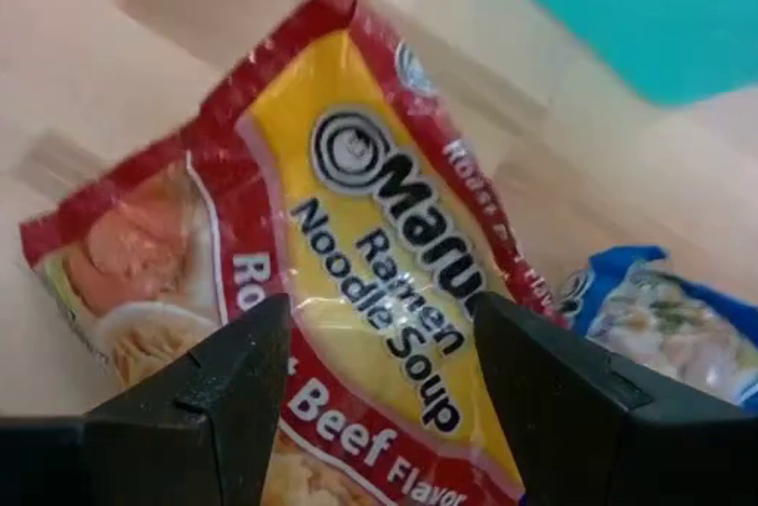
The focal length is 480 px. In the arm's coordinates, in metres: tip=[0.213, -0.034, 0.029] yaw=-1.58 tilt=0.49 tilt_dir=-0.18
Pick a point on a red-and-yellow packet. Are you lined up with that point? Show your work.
Red-and-yellow packet: pixel (313, 194)
Where the gripper would land: (371, 315)
Error right in the picture ~ -0.019 m
Error up in the picture ~ 0.031 m
Picture right, in the arm's axes = (cos(yaw), sin(yaw)) = (cos(-1.58), sin(-1.58)) = (-0.009, -1.000)
Picture up, in the arm's axes = (-sin(yaw), cos(yaw)) = (1.000, -0.009)
Move = error right * picture right + error up * picture up = -0.019 * (-0.009, -1.000) + 0.031 * (1.000, -0.009) = (0.031, 0.019) m
Target = tip + move = (0.213, -0.034) + (0.031, 0.019) = (0.244, -0.015) m
Distance to move = sqrt(0.031**2 + 0.019**2) = 0.036 m
Lined up (within 0.02 m)? 0.036 >= 0.02, so no
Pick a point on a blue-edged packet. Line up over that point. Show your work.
Blue-edged packet: pixel (687, 330)
Where the gripper would land: (371, 315)
Error right in the picture ~ 0.079 m
Error up in the picture ~ -0.003 m
Picture right, in the arm's axes = (cos(yaw), sin(yaw)) = (cos(-1.58), sin(-1.58)) = (-0.009, -1.000)
Picture up, in the arm's axes = (-sin(yaw), cos(yaw)) = (1.000, -0.009)
Move = error right * picture right + error up * picture up = 0.079 * (-0.009, -1.000) + (-0.003) * (1.000, -0.009) = (-0.004, -0.079) m
Target = tip + move = (0.213, -0.034) + (-0.004, -0.079) = (0.209, -0.113) m
Distance to move = sqrt((-0.004)**2 + (-0.079)**2) = 0.079 m
Lined up already (within 0.02 m)? 0.079 >= 0.02, so no
